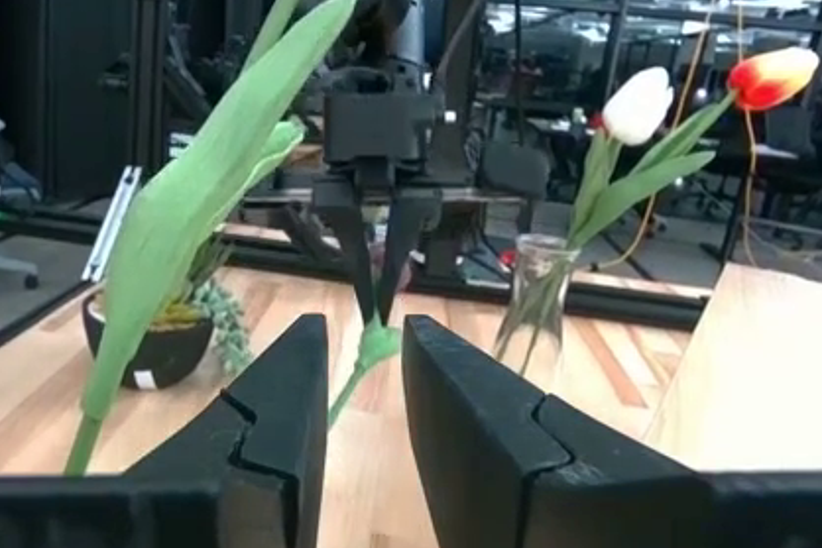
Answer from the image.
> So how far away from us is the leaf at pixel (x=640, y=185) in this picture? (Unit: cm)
41.1
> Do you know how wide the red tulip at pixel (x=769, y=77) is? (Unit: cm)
3.0
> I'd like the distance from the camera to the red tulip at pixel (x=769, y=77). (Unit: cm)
37.6
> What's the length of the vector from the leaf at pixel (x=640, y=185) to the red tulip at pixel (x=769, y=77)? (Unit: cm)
9.3
